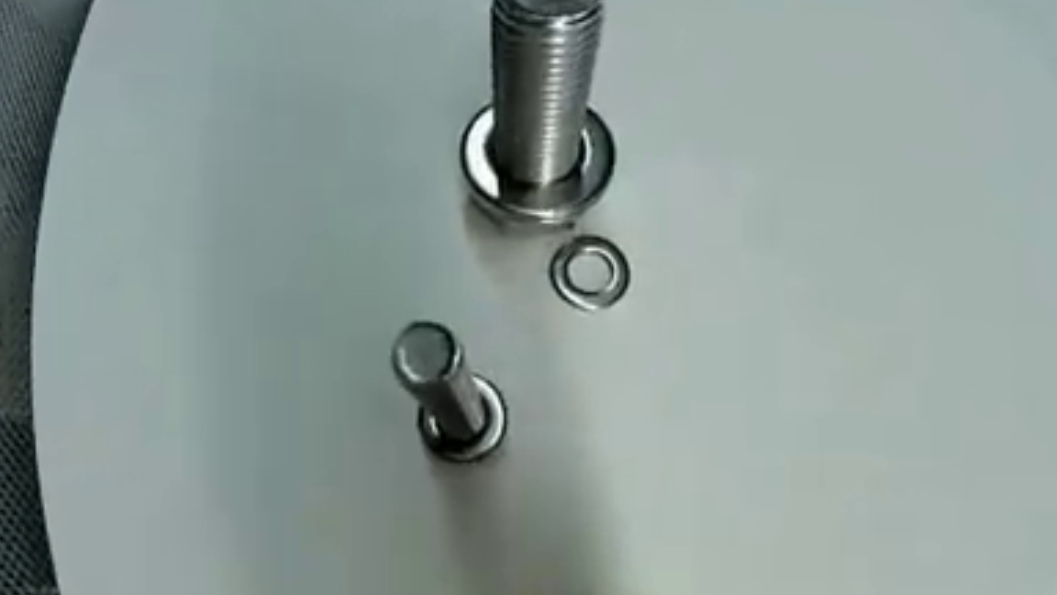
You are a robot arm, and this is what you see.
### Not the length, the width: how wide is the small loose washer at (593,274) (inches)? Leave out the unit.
0.8

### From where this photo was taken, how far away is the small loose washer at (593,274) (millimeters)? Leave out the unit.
145

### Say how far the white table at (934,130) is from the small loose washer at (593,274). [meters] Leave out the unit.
0.149

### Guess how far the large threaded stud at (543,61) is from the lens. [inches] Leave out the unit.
3.6

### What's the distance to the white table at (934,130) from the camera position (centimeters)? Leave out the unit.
17.0

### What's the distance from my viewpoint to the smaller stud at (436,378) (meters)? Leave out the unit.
0.073

